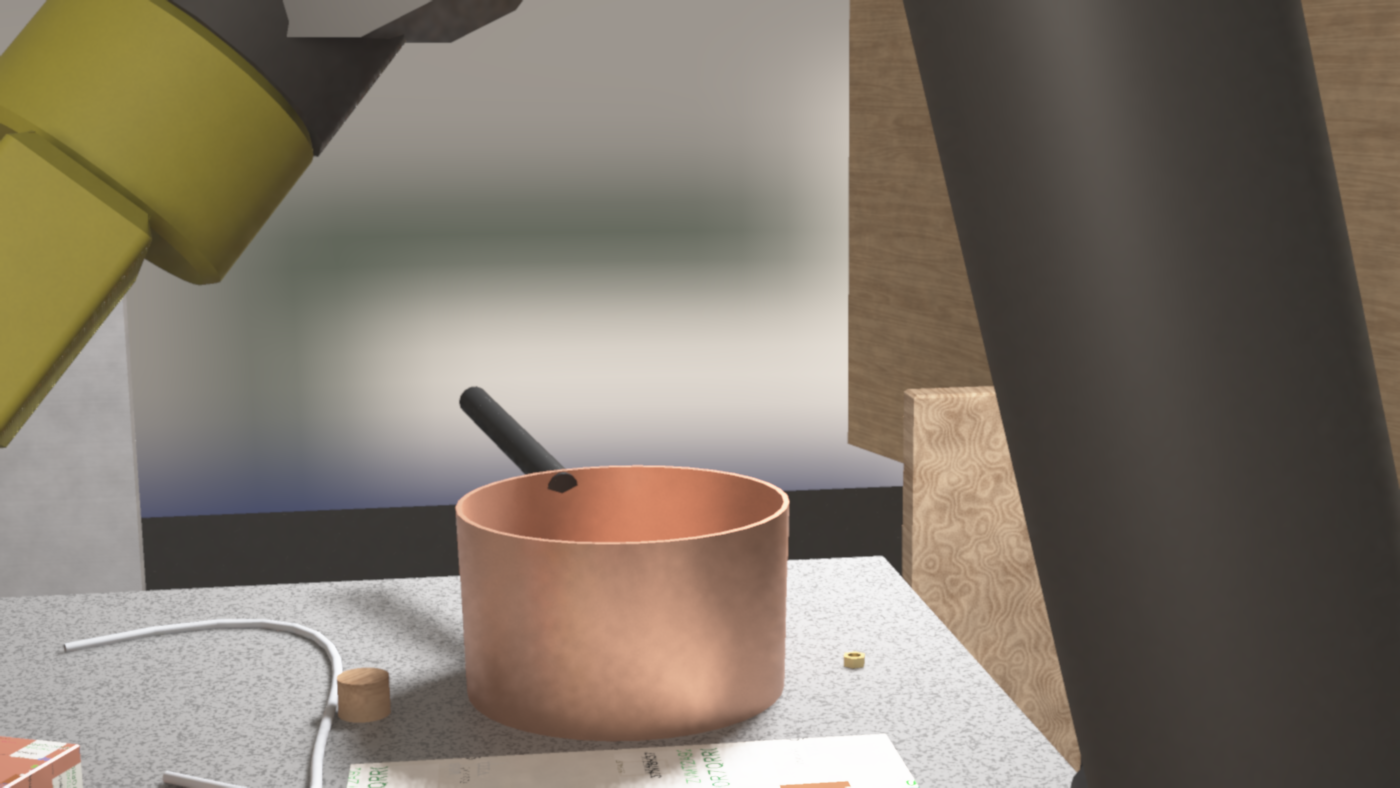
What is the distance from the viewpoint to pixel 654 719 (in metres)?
1.017

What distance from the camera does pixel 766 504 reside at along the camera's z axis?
3.718 feet

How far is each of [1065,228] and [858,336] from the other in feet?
18.541

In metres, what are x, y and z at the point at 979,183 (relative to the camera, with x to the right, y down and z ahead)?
(0.053, -0.040, 0.343)

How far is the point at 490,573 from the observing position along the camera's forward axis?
3.382 feet

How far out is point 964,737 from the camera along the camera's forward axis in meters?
1.017

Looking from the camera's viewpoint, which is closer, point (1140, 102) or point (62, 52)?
point (1140, 102)

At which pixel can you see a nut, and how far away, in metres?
(854, 660), 1.134 metres

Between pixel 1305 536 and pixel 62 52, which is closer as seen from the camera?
pixel 1305 536

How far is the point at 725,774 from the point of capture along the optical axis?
96.7cm

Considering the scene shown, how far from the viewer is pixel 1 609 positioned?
4.207 ft

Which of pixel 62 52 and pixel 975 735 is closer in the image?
pixel 62 52

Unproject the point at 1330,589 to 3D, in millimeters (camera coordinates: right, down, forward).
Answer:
(117, 36, 337)

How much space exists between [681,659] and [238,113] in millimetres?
637

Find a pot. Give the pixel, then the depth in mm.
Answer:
[619,602], 1001 mm

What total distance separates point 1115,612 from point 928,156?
5.232 metres

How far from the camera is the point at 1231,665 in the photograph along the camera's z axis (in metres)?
0.340

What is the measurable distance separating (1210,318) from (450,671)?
0.869m

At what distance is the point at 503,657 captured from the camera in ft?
3.393
